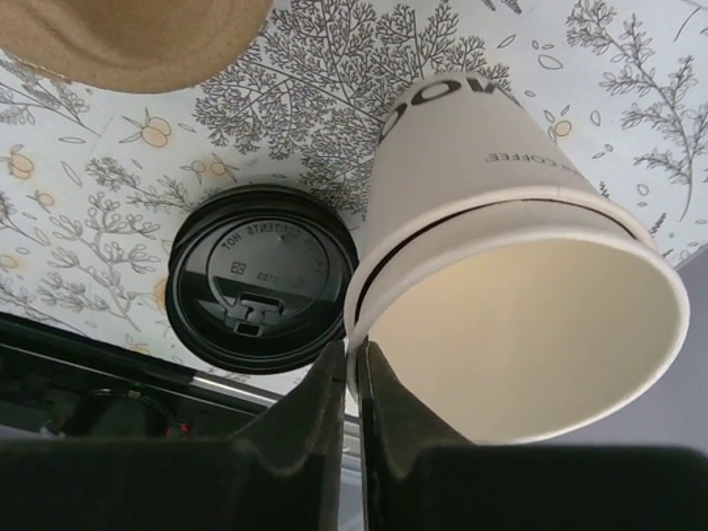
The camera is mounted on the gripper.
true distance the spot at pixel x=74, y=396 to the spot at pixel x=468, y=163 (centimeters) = 34
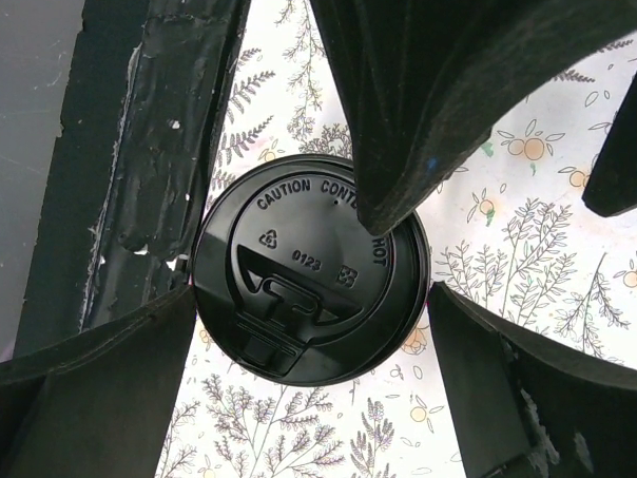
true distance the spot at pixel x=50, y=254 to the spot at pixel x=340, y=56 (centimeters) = 30
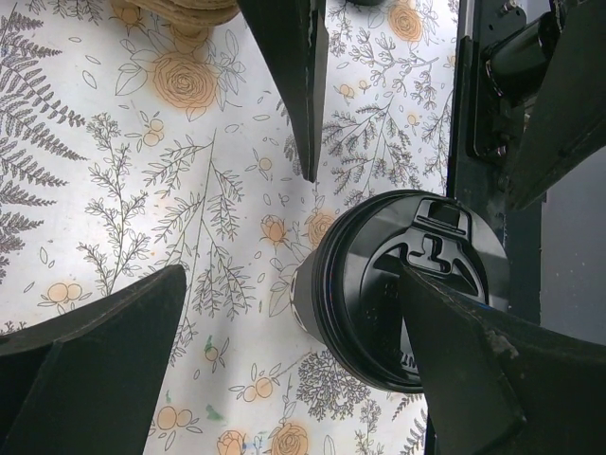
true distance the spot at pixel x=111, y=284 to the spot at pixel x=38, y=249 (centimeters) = 4
